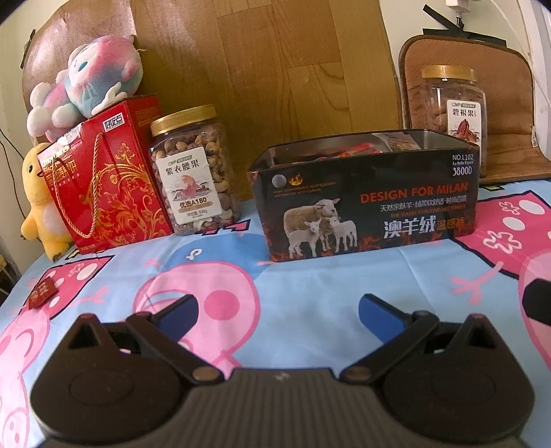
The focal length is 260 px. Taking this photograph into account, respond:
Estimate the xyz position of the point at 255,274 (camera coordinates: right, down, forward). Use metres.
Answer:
(-0.022, 0.032, 0.217)

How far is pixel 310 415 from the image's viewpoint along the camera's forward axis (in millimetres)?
43

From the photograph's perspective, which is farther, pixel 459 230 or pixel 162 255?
pixel 162 255

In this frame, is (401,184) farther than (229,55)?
No

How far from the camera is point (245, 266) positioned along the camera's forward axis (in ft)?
0.748

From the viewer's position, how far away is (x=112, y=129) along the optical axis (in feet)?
0.816

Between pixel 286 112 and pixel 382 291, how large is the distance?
321 millimetres

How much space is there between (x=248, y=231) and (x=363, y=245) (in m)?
0.133

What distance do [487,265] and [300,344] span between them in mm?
160

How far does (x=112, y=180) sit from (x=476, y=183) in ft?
1.354

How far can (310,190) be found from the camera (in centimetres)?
19.1

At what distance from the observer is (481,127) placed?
0.254 metres

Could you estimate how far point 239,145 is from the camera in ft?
1.319

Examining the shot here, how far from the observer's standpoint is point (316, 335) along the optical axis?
0.496 ft

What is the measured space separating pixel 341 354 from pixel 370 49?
0.422 metres

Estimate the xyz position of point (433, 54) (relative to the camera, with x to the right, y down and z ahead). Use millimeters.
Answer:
(253, -302, 290)

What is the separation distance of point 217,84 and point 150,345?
397 mm

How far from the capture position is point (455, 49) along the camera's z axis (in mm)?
274

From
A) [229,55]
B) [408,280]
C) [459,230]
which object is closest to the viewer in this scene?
[408,280]

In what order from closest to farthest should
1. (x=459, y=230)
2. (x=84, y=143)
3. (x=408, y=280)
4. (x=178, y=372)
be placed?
1. (x=178, y=372)
2. (x=408, y=280)
3. (x=459, y=230)
4. (x=84, y=143)

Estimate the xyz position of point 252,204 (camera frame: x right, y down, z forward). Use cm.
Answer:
(-4.1, -4.5, 35.8)

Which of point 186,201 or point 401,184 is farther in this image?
point 186,201

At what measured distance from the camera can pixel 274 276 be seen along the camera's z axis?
20.8 cm
